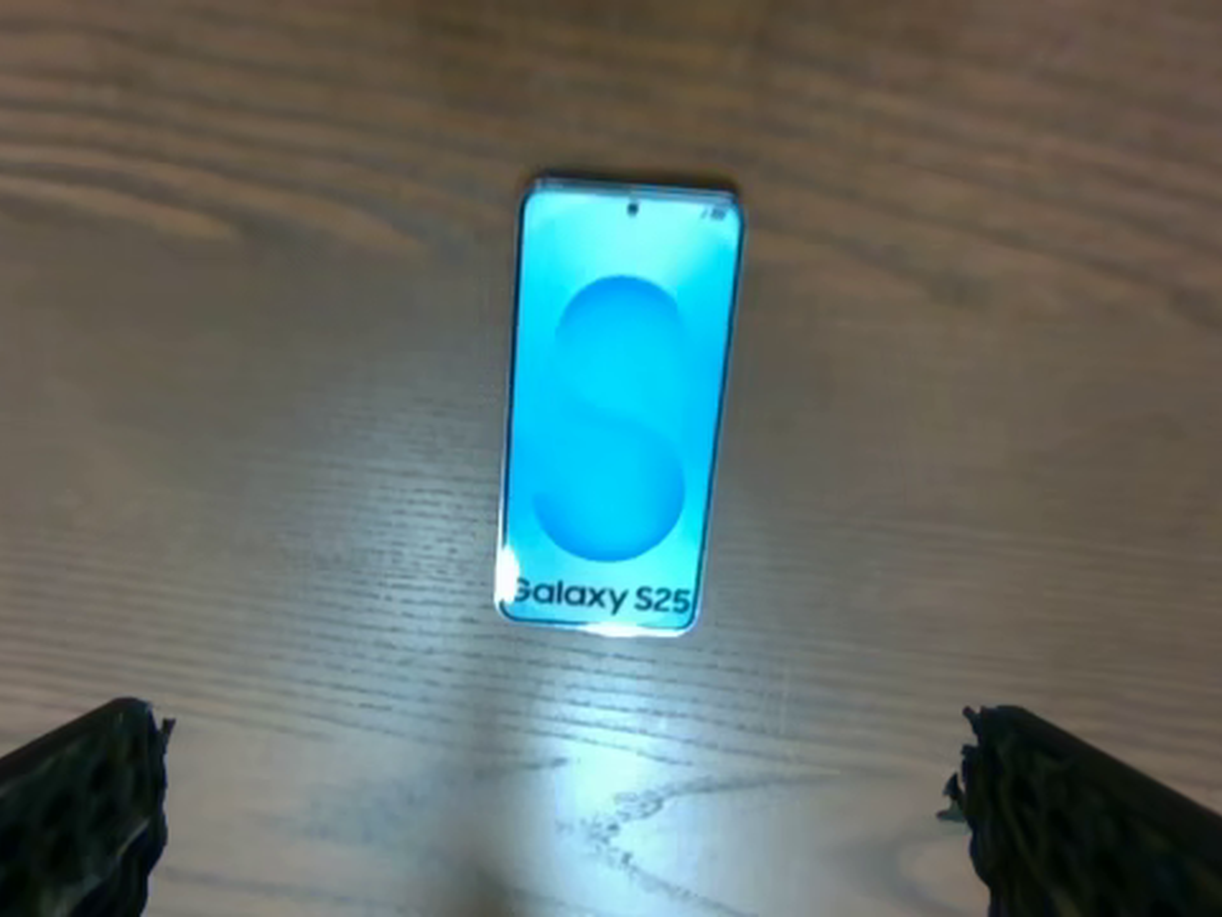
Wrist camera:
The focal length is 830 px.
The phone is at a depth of 0.25 m.
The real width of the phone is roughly 0.07 m.
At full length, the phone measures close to 0.15 m.
